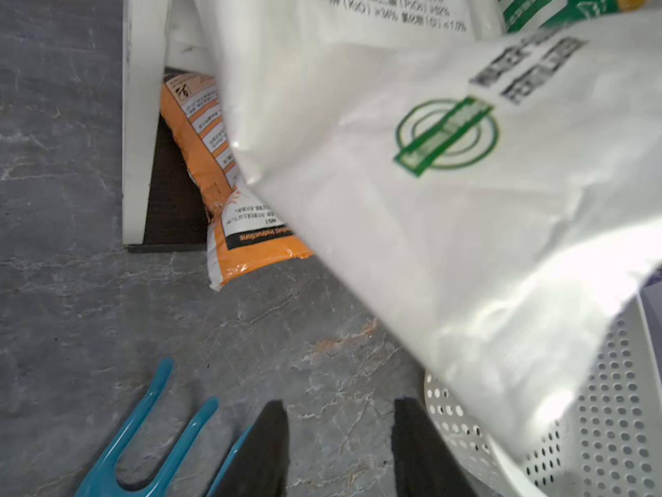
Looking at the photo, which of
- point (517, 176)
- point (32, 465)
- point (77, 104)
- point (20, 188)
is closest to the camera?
point (517, 176)

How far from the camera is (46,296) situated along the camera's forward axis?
22.0 centimetres

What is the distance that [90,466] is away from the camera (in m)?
0.204

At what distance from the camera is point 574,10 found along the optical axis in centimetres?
17.7

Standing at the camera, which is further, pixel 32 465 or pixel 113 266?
pixel 113 266

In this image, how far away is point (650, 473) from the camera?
1.042ft

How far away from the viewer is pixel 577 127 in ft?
0.200

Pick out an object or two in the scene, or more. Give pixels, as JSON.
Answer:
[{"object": "green ring logo", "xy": [447, 136]}]

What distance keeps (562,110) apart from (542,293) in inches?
1.37

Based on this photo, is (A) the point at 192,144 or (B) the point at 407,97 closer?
(B) the point at 407,97

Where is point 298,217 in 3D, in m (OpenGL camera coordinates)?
(-0.006, 0.006, -0.066)

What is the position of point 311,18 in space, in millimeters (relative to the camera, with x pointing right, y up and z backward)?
(-6, 70, -108)

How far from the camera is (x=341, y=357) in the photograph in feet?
0.977

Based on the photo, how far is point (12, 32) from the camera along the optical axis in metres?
0.268

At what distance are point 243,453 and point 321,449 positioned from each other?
21.1 centimetres

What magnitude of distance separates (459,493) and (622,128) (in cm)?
6.8

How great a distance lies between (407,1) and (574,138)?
114 millimetres

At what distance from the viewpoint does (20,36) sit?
269 millimetres
